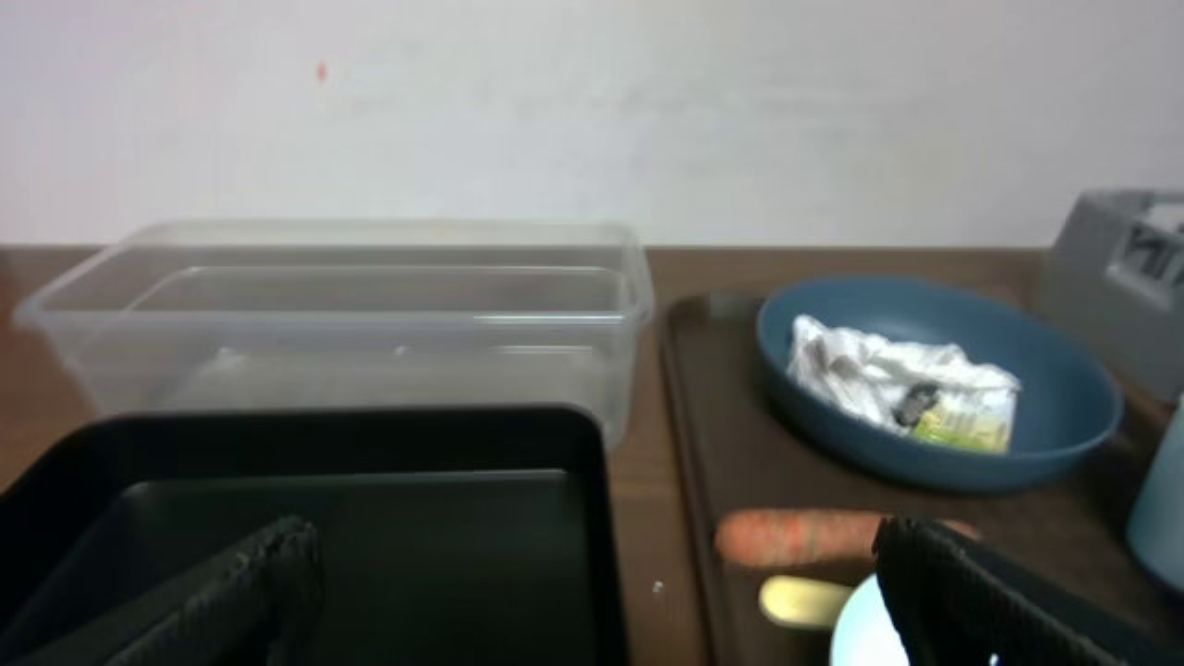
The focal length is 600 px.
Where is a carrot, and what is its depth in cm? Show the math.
Pixel: (766, 537)
Edge pixels: (801, 511), (801, 563)
Apparent size = 563 - 511 = 52 px
True size ≈ 2.4 cm
Depth = focal length * true size / apparent size = 600 * 2.4 / 52 = 27.7 cm
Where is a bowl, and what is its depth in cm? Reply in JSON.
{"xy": [914, 311], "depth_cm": 44.7}
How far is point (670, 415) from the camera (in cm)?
39.1
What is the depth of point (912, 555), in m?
0.083
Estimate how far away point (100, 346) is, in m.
0.292
